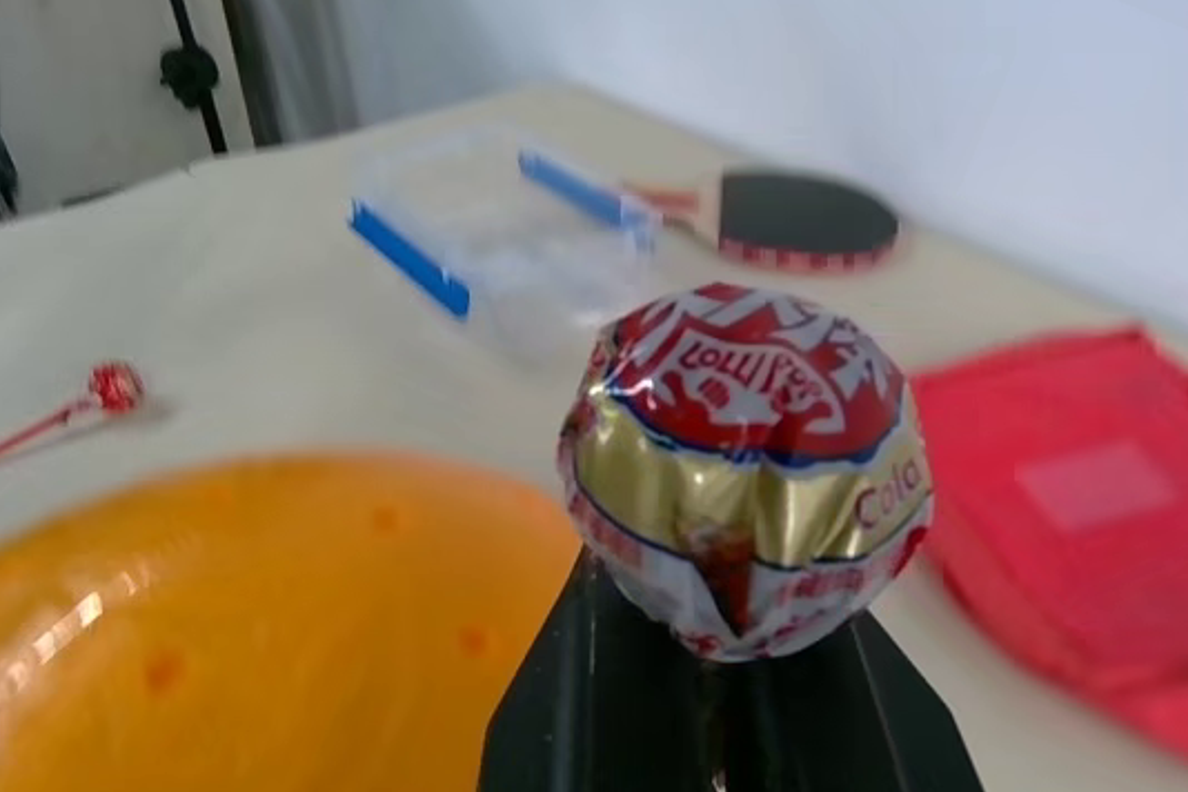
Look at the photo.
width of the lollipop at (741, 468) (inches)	1.1
